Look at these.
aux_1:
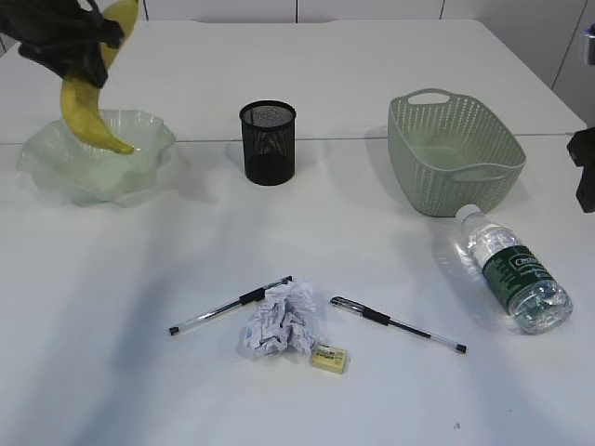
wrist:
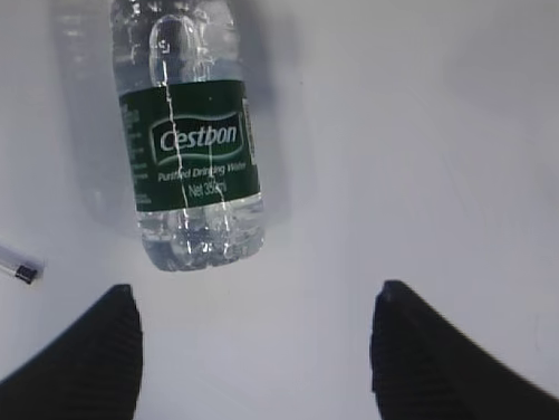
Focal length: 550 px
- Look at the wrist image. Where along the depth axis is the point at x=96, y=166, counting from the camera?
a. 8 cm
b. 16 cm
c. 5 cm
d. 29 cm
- d
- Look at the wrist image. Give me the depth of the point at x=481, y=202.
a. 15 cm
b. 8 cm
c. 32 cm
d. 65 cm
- c
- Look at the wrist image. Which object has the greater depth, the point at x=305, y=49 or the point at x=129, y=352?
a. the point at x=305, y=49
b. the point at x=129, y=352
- a
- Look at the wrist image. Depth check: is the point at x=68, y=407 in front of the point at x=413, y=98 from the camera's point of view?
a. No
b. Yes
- b
